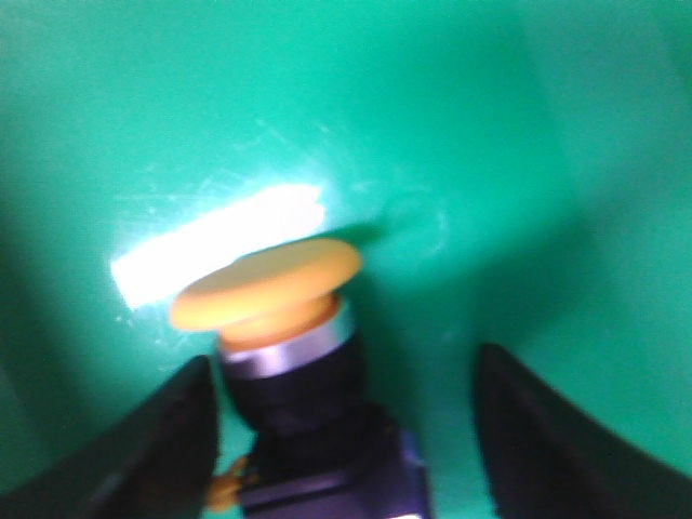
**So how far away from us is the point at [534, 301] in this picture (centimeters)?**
12.7 cm

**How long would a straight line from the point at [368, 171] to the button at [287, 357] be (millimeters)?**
50 mm

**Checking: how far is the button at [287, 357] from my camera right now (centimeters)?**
9.7 cm

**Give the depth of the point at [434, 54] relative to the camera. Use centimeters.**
12.1 cm

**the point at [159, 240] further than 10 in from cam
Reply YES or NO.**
NO

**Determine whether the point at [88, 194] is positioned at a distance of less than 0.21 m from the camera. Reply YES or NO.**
YES

